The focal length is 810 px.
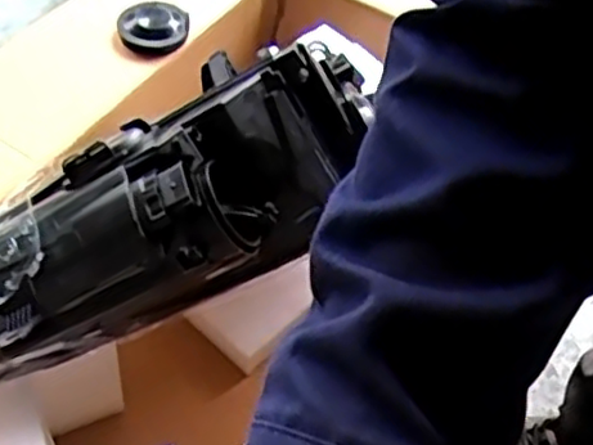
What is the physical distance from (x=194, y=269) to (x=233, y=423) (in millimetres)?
420

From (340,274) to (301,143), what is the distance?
405 mm

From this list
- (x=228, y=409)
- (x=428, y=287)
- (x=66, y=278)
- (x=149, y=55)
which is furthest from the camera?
(x=228, y=409)

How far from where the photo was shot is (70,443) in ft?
3.043

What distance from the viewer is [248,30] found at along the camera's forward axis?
3.312ft

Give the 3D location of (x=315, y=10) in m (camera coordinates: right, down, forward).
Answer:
(0.026, -0.285, 1.091)

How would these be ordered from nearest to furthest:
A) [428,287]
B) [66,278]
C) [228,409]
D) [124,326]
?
[428,287]
[66,278]
[124,326]
[228,409]

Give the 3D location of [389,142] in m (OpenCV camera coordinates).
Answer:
(0.033, -0.029, 0.290)

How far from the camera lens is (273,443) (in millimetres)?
264

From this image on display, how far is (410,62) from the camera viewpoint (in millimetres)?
298

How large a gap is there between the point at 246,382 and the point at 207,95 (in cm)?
44.6

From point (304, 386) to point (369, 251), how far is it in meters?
0.049

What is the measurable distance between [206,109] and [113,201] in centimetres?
10.5

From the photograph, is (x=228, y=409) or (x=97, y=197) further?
(x=228, y=409)

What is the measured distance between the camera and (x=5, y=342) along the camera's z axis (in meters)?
0.580

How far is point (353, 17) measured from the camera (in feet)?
3.688

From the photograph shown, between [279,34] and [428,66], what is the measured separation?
79.1 centimetres

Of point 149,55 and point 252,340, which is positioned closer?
point 149,55

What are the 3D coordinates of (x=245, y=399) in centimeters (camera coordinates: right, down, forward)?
(-6.2, 21.4, 98.7)

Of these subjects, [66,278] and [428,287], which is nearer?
[428,287]

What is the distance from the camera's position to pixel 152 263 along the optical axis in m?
0.589

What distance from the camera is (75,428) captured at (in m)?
0.931

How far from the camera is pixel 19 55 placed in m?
0.858
